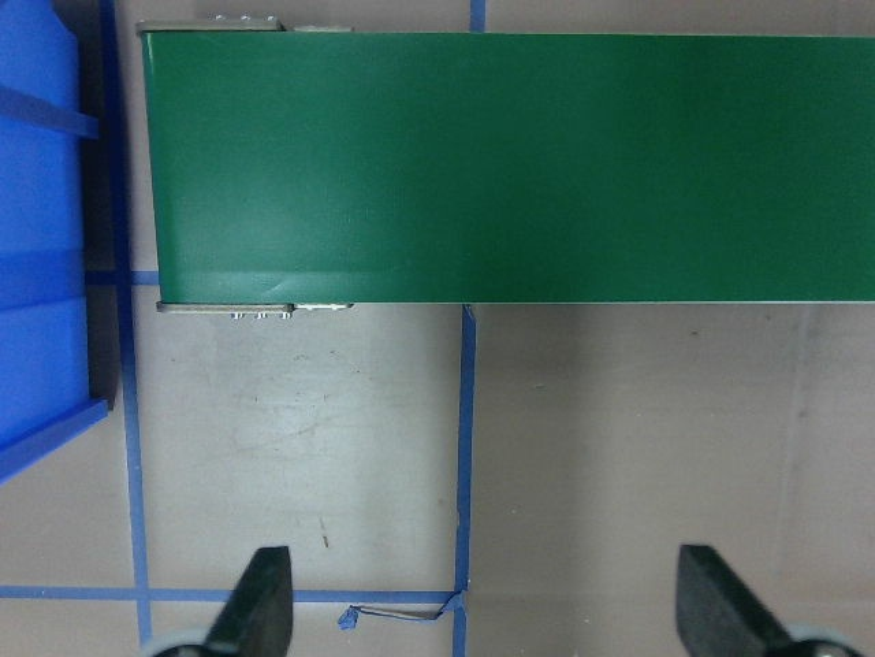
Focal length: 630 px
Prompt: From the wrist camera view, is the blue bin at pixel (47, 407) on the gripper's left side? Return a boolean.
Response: true

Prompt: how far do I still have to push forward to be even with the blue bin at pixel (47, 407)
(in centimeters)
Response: 22.5 centimeters

